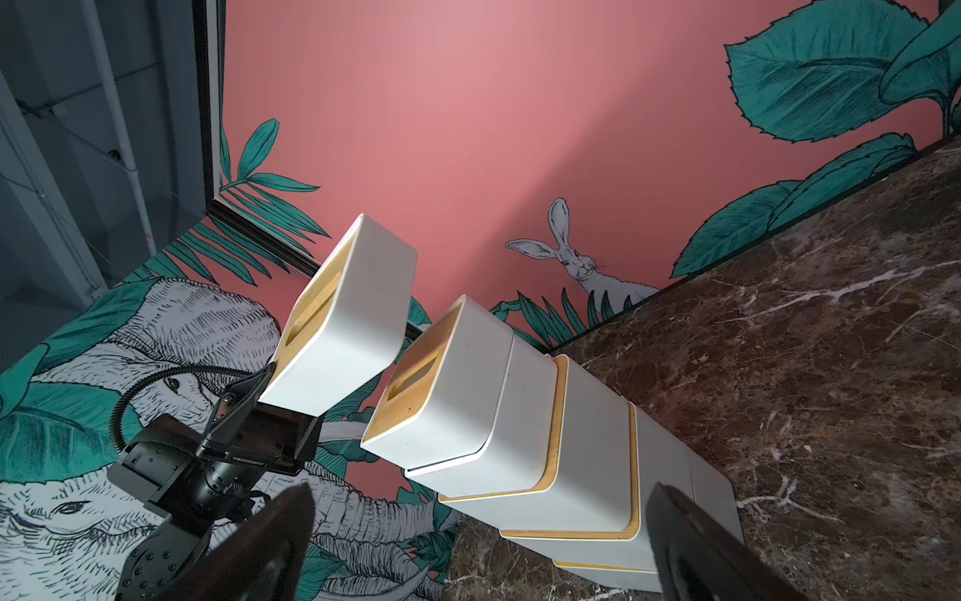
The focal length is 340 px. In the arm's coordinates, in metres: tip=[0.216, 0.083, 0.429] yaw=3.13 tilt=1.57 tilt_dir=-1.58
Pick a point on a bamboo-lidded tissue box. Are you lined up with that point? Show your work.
Bamboo-lidded tissue box: pixel (342, 339)
Spot straight below the gripper: below the picture
Error right in the picture ≈ -0.082 m
Error up in the picture ≈ 0.131 m
Picture right, in the arm's axes = (cos(yaw), sin(yaw)) = (cos(3.13), sin(3.13)) = (-1.000, 0.012)
Picture up, in the arm's axes = (-sin(yaw), cos(yaw)) = (-0.012, -1.000)
Move = error right * picture right + error up * picture up = -0.082 * (-1.000, 0.012) + 0.131 * (-0.012, -1.000) = (0.080, -0.132) m
New position = tip + move = (0.216, 0.083) + (0.080, -0.132) = (0.296, -0.049) m
Length of the move = sqrt(0.080^2 + (-0.132)^2) = 0.154 m
Lined up (within 0.02 m)? 0.154 >= 0.02, so no
